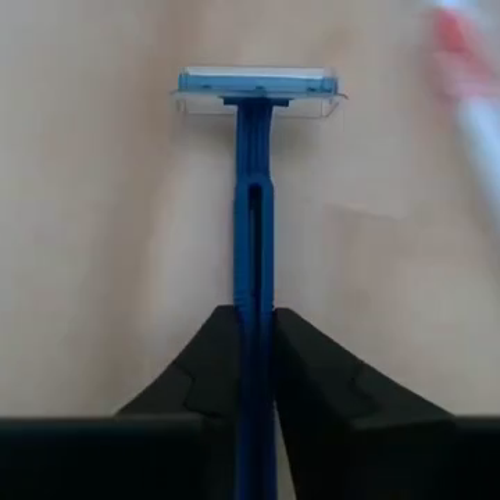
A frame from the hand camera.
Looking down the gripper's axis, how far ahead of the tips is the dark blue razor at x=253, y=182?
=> 0.8 cm
